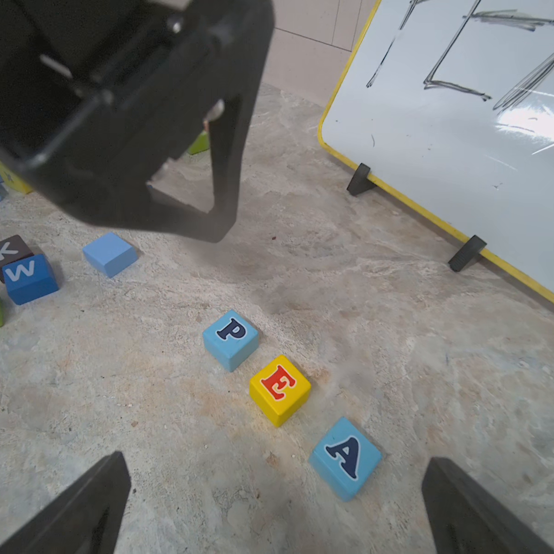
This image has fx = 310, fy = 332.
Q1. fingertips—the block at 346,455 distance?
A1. It measures 9.5 centimetres.

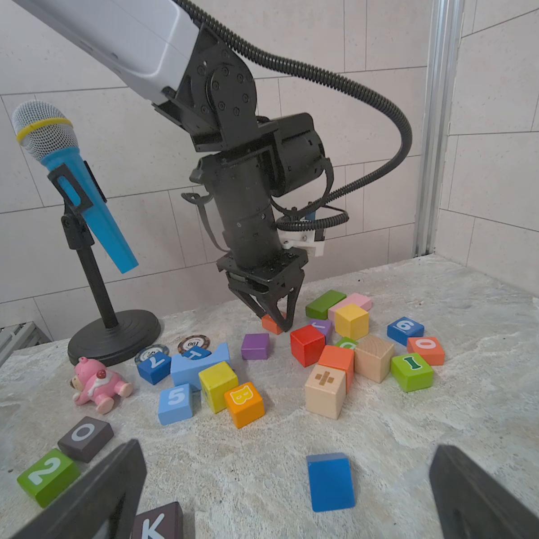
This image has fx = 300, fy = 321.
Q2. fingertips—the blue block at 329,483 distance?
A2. It measures 15.2 centimetres.

